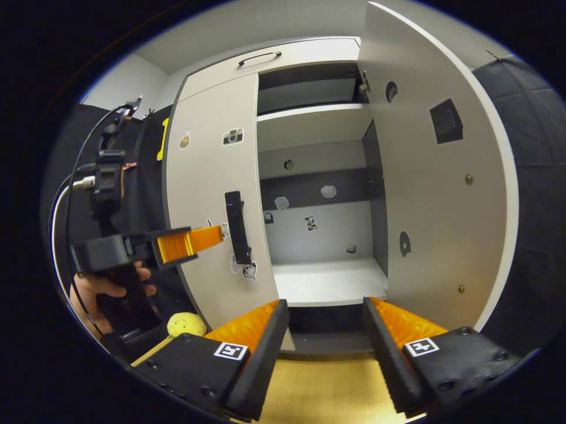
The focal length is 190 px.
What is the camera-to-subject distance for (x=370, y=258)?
0.539m

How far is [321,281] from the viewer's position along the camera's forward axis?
447 millimetres

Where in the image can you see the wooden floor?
(326, 388)

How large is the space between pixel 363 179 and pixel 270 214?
337mm

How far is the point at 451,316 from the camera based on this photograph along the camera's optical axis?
0.085m

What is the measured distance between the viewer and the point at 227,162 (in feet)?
1.107

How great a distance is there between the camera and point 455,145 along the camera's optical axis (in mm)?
84

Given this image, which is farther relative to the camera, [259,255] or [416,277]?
[259,255]

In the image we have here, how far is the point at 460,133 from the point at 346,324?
59.6 cm

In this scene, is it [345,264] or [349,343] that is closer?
[349,343]

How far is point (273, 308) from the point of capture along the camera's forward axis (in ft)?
0.435

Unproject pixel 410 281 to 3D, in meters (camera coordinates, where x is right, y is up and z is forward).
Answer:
(0.169, -0.110, 0.198)

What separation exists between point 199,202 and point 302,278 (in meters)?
0.341

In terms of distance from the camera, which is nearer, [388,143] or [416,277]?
[416,277]

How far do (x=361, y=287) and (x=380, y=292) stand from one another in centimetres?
5.2

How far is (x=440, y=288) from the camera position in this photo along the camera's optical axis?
0.386 feet

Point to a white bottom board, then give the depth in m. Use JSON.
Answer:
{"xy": [329, 280], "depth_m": 0.447}

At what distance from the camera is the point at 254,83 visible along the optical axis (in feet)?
1.013

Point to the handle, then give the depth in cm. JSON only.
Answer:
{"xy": [236, 227], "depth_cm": 30.4}

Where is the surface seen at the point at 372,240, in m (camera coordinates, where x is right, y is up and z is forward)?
(0.292, -0.107, 0.558)
